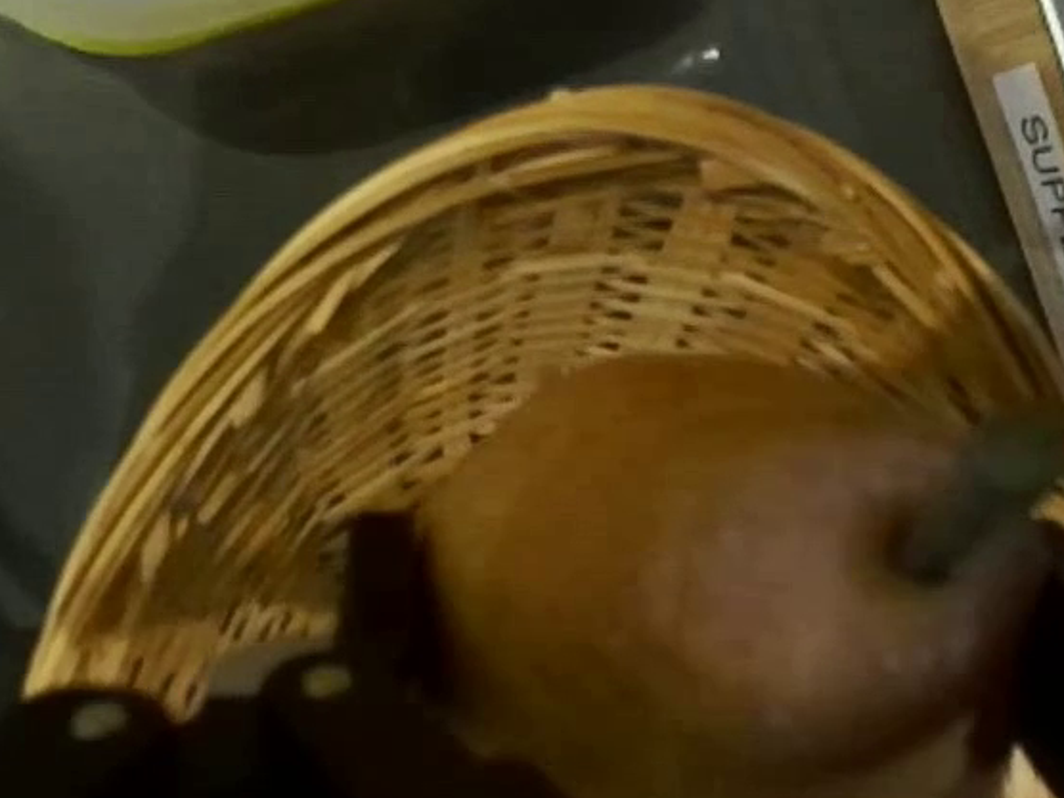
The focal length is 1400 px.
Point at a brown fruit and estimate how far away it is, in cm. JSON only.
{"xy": [747, 689], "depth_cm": 12.0}
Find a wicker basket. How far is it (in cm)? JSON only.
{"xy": [628, 221], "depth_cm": 19.1}
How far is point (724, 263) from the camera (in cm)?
19.9
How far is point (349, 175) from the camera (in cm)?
23.6
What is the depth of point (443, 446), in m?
0.219
